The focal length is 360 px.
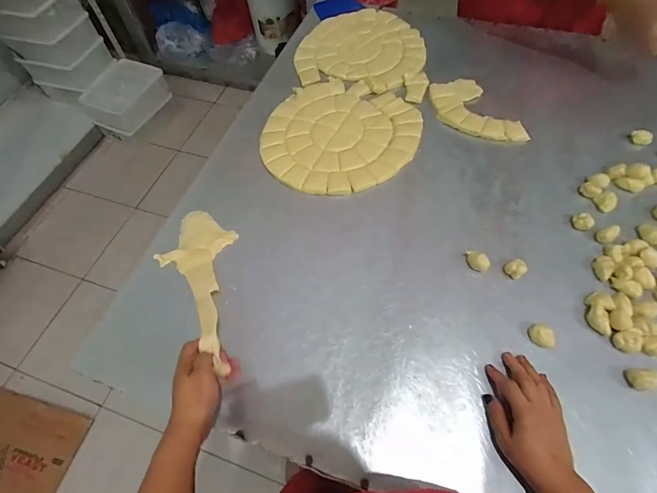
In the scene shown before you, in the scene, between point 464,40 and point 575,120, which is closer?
point 575,120

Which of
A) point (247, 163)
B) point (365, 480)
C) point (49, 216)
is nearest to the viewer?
point (365, 480)

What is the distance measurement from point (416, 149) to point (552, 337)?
1.338 ft

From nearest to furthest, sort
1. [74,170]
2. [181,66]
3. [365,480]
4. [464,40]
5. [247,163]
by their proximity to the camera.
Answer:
1. [365,480]
2. [247,163]
3. [464,40]
4. [74,170]
5. [181,66]

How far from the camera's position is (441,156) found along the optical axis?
715mm

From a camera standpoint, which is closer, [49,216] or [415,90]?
[415,90]

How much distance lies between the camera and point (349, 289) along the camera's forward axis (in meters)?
0.601

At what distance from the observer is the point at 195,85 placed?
2.466m

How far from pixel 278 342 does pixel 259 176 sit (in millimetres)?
326

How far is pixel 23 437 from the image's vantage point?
128.2cm

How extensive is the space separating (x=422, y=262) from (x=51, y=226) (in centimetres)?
180.0

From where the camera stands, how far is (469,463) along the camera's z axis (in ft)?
1.507

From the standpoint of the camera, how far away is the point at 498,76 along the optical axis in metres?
0.840

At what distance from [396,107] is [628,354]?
59.6 cm

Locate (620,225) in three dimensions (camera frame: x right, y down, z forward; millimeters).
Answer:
(498, -37, 623)

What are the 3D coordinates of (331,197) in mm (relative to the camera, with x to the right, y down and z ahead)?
(6, -92, 677)

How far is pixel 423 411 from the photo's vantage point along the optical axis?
0.495 m

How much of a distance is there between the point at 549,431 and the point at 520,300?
184 mm

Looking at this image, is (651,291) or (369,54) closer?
(651,291)

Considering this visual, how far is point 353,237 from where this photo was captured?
64.1 centimetres

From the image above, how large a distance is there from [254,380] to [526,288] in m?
0.436

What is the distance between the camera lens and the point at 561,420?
459mm

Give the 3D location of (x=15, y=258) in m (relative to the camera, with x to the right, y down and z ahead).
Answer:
(-1.411, 0.055, 1.642)
